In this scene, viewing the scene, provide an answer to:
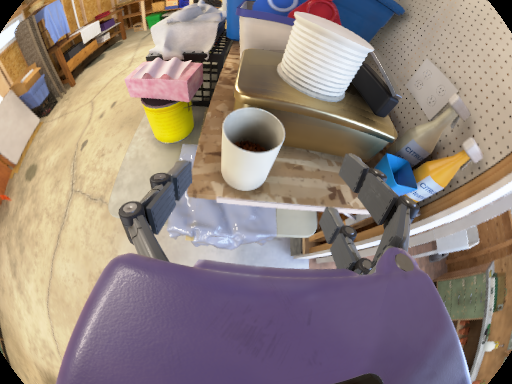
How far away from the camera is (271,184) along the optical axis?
0.316 m

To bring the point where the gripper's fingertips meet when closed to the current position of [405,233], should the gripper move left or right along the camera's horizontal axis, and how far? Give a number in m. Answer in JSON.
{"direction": "right", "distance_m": 0.050}

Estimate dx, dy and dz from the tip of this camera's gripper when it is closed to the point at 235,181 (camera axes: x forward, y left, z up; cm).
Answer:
(12.6, 3.8, 0.9)

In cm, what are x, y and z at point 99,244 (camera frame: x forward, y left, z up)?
(104.1, 126.8, -42.5)

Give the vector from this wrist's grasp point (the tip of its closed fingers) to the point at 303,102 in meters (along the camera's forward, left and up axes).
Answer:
(0.109, -0.068, 0.134)

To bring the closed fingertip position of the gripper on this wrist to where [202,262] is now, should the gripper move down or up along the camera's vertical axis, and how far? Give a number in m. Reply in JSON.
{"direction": "down", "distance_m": 0.024}

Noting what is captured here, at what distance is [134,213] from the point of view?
3.04 inches

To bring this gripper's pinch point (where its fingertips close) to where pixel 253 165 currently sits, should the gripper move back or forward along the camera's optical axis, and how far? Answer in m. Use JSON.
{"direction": "forward", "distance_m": 0.078}

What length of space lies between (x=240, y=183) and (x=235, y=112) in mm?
105

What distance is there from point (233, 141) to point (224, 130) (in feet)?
0.193

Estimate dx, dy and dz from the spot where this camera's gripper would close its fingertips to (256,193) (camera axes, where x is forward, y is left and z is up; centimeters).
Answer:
(15.7, 0.6, -1.0)

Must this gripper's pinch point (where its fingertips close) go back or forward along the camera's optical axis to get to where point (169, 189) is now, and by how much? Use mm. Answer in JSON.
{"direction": "back", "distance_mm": 42}

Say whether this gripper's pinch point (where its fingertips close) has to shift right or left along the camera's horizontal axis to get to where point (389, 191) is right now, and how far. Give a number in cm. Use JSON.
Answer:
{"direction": "right", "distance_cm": 6.8}

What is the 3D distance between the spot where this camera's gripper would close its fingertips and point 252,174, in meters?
0.102

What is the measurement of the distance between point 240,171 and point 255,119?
82 mm

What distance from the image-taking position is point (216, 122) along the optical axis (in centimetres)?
35.2

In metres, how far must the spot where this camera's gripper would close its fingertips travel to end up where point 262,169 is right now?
0.098

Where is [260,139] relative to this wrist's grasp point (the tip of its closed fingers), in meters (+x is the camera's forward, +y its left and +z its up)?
(0.140, 0.000, 0.078)

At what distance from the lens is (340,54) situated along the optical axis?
0.188 metres

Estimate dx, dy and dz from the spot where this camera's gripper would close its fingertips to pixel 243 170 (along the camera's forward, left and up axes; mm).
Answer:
(91, 24, 21)
